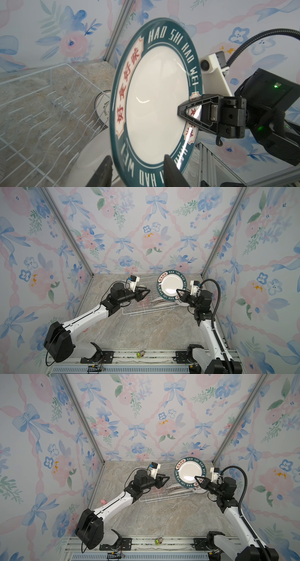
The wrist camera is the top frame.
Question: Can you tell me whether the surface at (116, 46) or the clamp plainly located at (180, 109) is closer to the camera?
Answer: the clamp plainly located at (180, 109)

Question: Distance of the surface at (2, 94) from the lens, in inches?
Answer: 11.7 in

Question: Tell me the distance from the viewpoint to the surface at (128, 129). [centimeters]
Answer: 11.8 cm

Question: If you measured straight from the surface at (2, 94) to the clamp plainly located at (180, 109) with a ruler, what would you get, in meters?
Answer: 0.466 m

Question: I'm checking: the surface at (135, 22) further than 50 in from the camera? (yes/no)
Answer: no

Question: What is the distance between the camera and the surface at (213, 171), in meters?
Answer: 0.605 m

